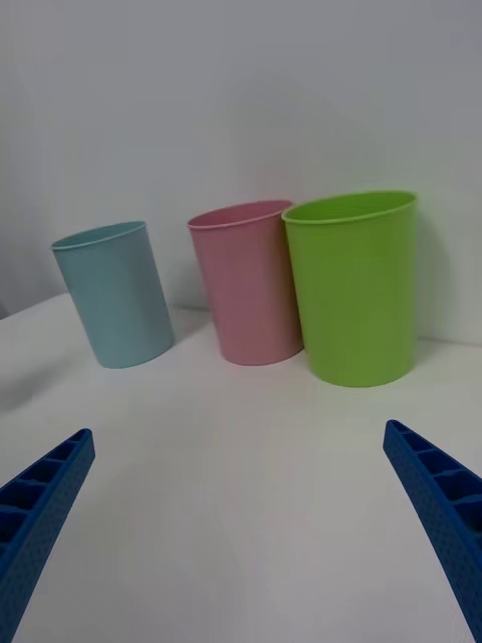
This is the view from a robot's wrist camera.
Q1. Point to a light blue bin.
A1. (115, 295)

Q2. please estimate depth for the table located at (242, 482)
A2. 41 cm

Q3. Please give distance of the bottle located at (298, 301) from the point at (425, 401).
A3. No bottle in view

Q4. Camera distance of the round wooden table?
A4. Not in the image

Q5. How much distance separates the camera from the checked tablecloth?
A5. No checked tablecloth visible

